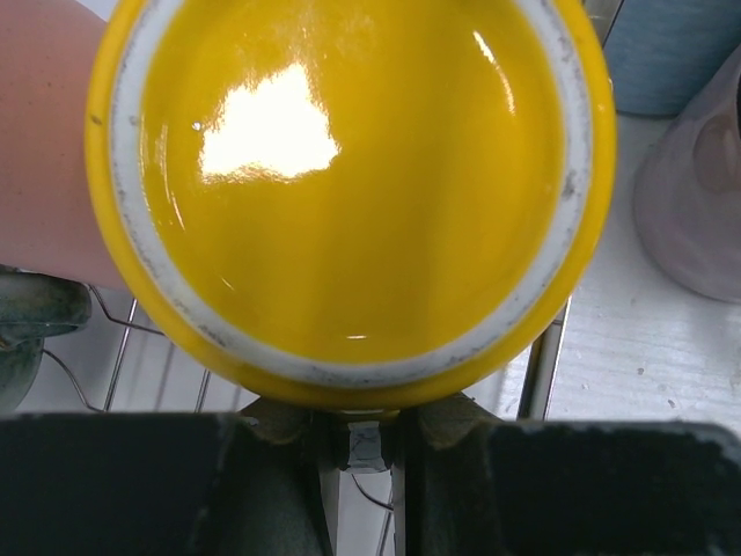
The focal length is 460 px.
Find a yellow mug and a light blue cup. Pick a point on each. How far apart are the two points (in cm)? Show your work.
Yellow mug: at (351, 196), depth ≈ 7.1 cm
Light blue cup: at (667, 46), depth ≈ 15.8 cm
Difference in the image plane ≈ 12.8 cm
Depth difference = 15.8 − 7.1 = 8.7 cm
Total distance = √(difference in the image plane² + depth difference²) = √(12.8² + 8.7²) = 15.5 cm
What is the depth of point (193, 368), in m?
0.228
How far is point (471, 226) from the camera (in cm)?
7.1
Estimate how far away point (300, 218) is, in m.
0.071
